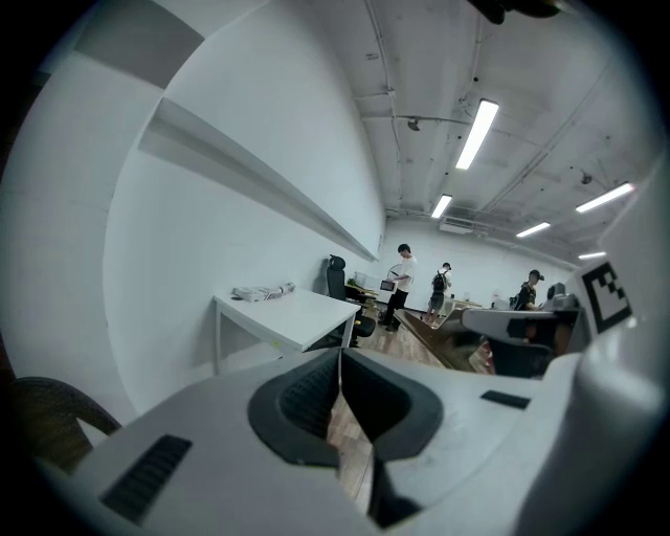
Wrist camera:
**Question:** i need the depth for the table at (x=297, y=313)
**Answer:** 802 mm, roughly.

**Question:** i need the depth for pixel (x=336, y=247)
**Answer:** 2217 mm, roughly.

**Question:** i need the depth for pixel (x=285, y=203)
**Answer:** 1124 mm, roughly.

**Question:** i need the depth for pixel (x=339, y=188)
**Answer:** 1570 mm, roughly.

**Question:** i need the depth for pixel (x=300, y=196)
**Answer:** 1100 mm, roughly.

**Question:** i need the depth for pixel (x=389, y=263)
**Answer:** 5320 mm, roughly.

